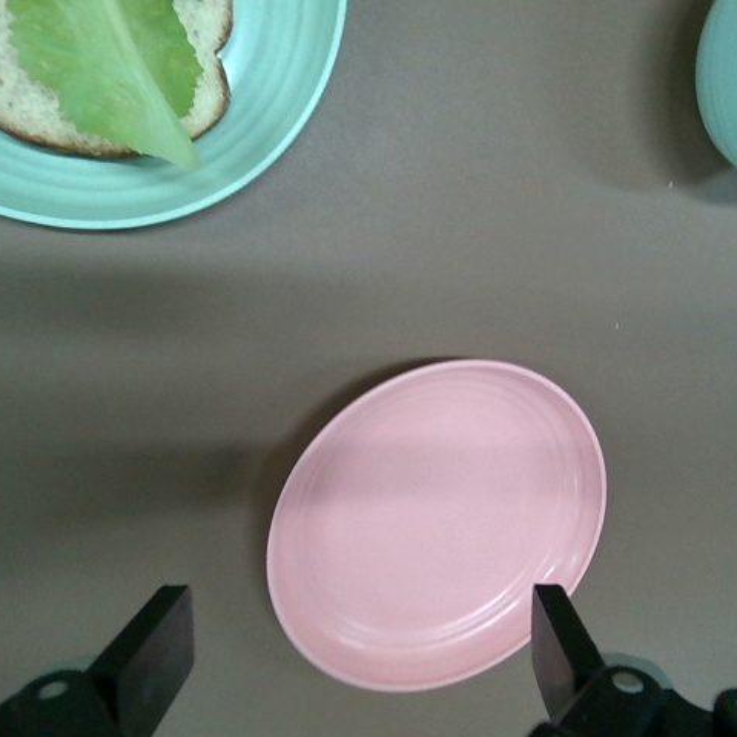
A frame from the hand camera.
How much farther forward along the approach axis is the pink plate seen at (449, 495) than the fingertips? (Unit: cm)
17.4 centimeters.

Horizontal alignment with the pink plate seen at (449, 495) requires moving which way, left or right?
Right, judging by the image.

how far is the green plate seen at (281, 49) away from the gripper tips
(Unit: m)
Looks like 0.216 meters.

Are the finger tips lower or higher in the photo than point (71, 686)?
In the photo, the finger tips appear higher than point (71, 686).

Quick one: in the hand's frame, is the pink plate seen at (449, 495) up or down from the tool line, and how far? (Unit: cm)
It's 2.2 centimeters down in the gripper's frame.

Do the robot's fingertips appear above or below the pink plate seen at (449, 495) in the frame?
The robot's fingertips appear below the pink plate seen at (449, 495) in the frame.

